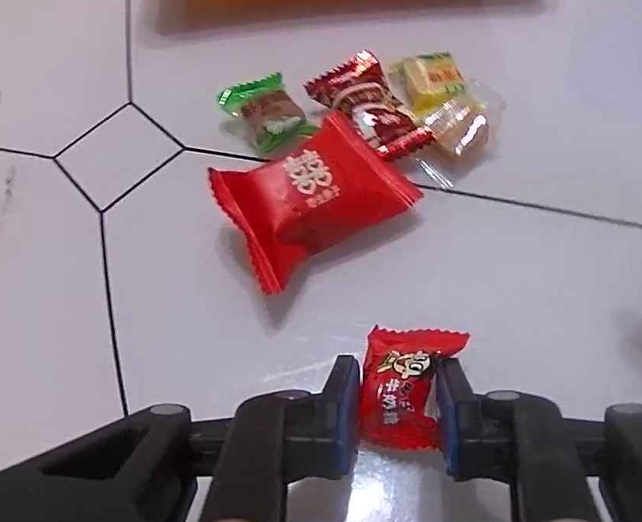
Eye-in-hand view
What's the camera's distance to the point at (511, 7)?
Around 11.2 inches.
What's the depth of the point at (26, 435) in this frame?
Around 6.8 inches.
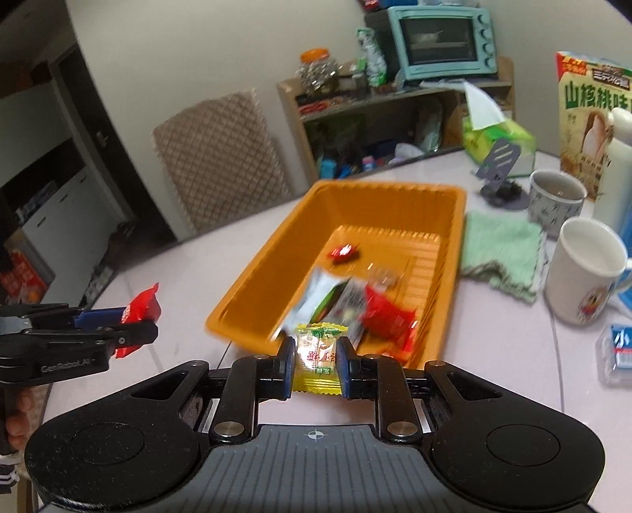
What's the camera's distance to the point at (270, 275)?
Around 13.3 inches.
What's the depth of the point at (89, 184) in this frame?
Around 85.5 inches.
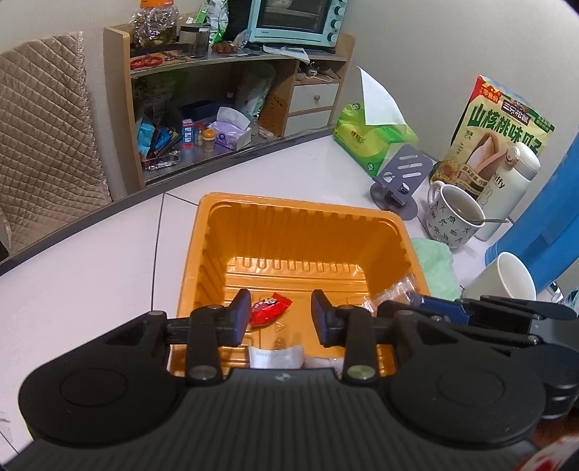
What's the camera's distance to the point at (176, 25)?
Around 24.3 inches.
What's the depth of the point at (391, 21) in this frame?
Around 29.1 inches.
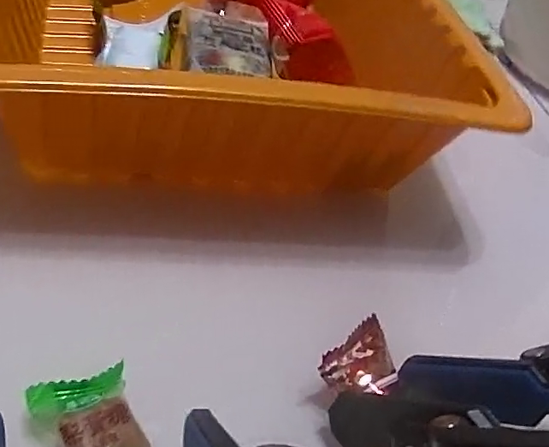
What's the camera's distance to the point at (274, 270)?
Around 9.3 inches.
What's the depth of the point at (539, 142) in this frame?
Around 14.0 inches.
